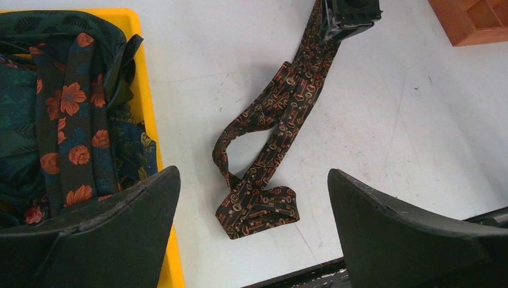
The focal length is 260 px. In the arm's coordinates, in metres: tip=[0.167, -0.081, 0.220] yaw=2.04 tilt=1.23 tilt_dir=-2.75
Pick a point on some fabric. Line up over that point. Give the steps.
Fabric: at (256, 209)
Where the gripper would land: (221, 207)
Offset right in the picture ≈ 0.047 m
Offset up in the picture ≈ -0.002 m
Picture right, in the arm's axes = (cos(yaw), sin(yaw)) = (cos(2.04), sin(2.04)) = (-0.452, 0.892)
Picture up, in the arm's axes = (-sin(yaw), cos(yaw)) = (-0.892, -0.452)
Move = offset right × picture right + offset up × picture up = 0.047 × (-0.452, 0.892) + (-0.002) × (-0.892, -0.452) = (-0.019, 0.043) m
Goal = tip + move = (0.167, -0.081) + (-0.019, 0.043) = (0.148, -0.038) m
Length of the move = √((-0.019)² + 0.043²) = 0.047 m
Already lined up (within 0.02 m)? 0.047 ≥ 0.02, so no
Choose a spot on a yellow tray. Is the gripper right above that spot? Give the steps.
Yellow tray: at (120, 16)
Where the gripper would land: (221, 207)
Offset right in the picture ≈ -0.147 m
Offset up in the picture ≈ 0.239 m
Picture right, in the arm's axes = (cos(yaw), sin(yaw)) = (cos(2.04), sin(2.04)) = (-0.452, 0.892)
Picture up, in the arm's axes = (-sin(yaw), cos(yaw)) = (-0.892, -0.452)
Move = offset right × picture right + offset up × picture up = -0.147 × (-0.452, 0.892) + 0.239 × (-0.892, -0.452) = (-0.147, -0.239) m
Goal = tip + move = (0.167, -0.081) + (-0.147, -0.239) = (0.020, -0.320) m
Length of the move = √((-0.147)² + (-0.239)²) = 0.281 m
Lined up (within 0.02 m)? 0.281 ≥ 0.02, so no
